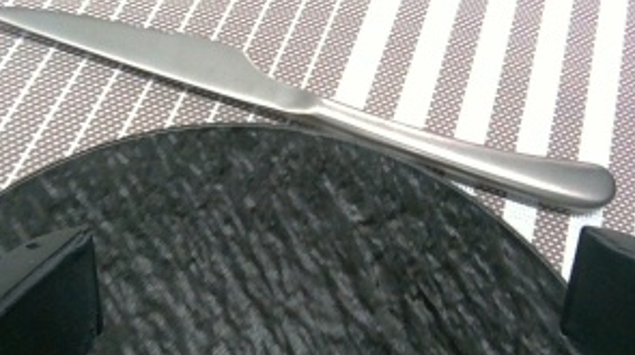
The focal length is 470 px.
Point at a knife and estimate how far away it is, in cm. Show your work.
Location: (201, 63)
Endpoints: (23, 8), (610, 199)
Apparent size = √((610 − 23)² + (199 − 8)²) = 617 px
Real size ≈ 21.7 cm
Distance from the camera = focal length × real size / apparent size = 470 × 21.7 / 617 = 16.5 cm
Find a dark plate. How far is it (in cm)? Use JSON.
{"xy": [332, 336], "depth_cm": 12.7}
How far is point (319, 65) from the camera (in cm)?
17.4
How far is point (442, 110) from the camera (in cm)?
17.1
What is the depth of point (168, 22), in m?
0.176
